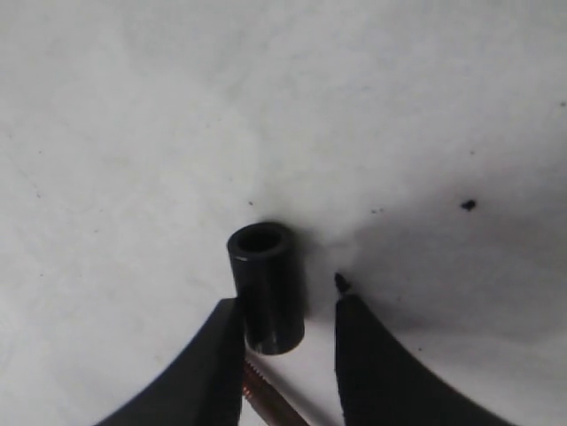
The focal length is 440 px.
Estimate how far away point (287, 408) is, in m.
0.150
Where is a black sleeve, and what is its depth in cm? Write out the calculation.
Position in the image: (266, 280)
Endpoints: (258, 223), (284, 352)
Apparent size = √((284 - 258)² + (352 - 223)²) = 132 px
Physical size ≈ 3.6 cm
Depth = focal length × physical size / apparent size = 440 × 3.6 / 132 = 12.0 cm
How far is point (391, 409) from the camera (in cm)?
7.1
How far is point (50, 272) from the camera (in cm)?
20.2
